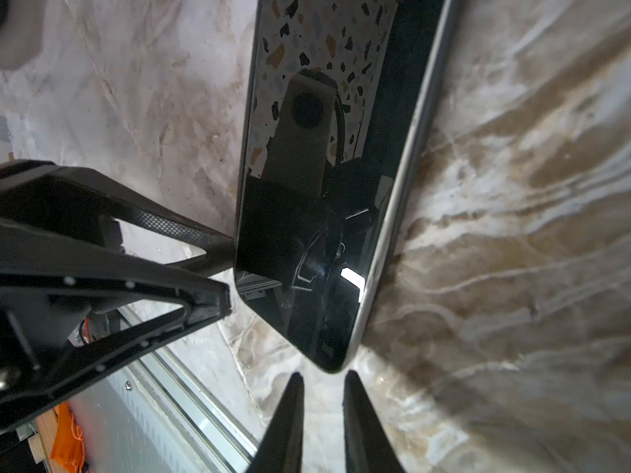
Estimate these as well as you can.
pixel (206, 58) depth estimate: 136 millimetres
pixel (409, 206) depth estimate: 91 millimetres
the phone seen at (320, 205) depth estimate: 101 millimetres
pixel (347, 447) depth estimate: 86 millimetres
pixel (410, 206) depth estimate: 90 millimetres
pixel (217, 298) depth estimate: 106 millimetres
